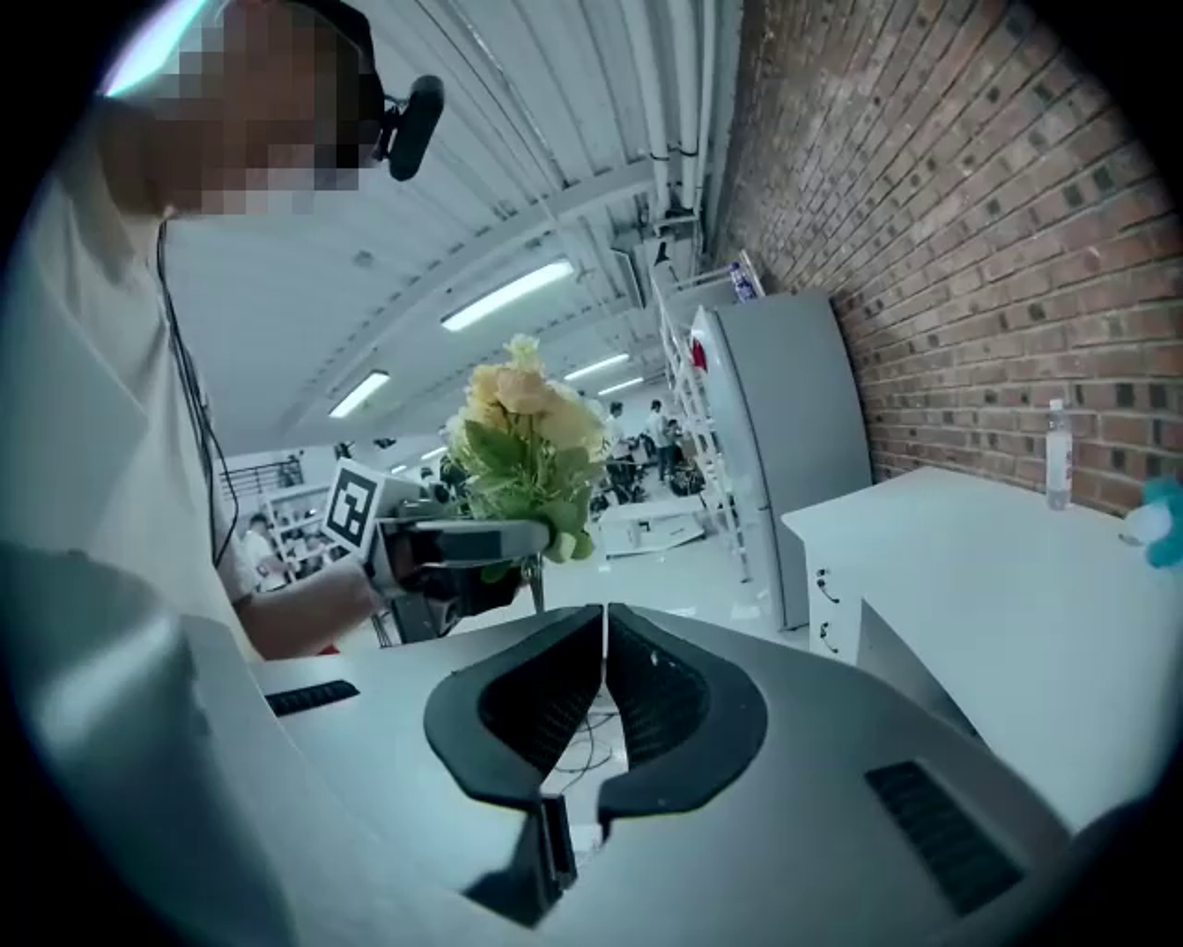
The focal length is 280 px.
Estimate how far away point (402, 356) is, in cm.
259.5
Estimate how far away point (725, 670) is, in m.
0.062
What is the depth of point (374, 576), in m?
0.158
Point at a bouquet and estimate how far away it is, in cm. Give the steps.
Location: (527, 446)
Edge pixels: (467, 388), (587, 522)
Apparent size = sqrt((587 - 467)^2 + (522 - 388)^2) = 180 px
Physical size ≈ 12.9 cm
Depth = focal length * physical size / apparent size = 280 * 12.9 / 180 = 20.1 cm
